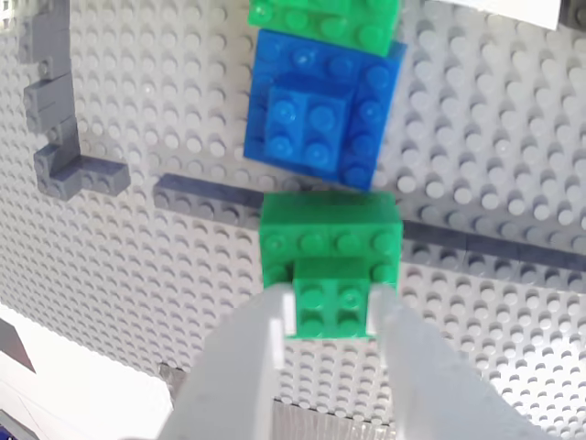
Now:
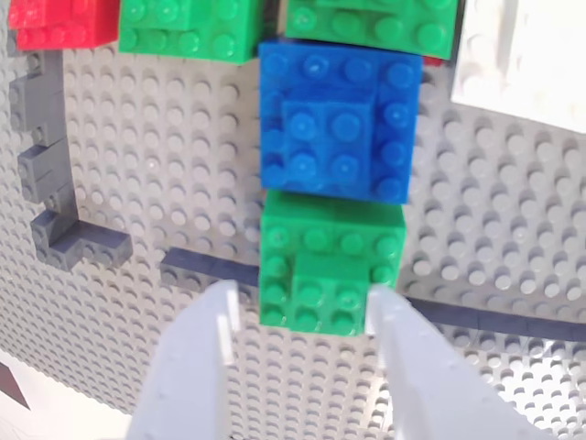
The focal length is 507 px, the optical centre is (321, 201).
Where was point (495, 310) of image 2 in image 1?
[485, 234]
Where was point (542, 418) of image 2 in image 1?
[543, 366]
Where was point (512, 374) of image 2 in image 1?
[508, 310]
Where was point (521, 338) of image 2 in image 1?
[512, 262]
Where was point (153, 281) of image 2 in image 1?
[149, 212]
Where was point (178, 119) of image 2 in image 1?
[172, 43]
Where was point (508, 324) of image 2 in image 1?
[498, 248]
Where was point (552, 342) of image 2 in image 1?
[545, 268]
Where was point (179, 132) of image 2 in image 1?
[174, 56]
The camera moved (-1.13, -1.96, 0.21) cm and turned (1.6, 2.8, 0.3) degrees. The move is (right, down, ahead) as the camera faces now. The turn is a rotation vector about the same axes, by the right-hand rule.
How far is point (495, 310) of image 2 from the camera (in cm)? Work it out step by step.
Match in image 1: (485, 234)
Lens distortion: too large to triangulate
Estimated depth ≈ 13.9 cm
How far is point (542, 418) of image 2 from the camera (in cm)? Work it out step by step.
Match in image 1: (543, 366)
Lens distortion: too large to triangulate
Estimated depth ≈ 15.7 cm
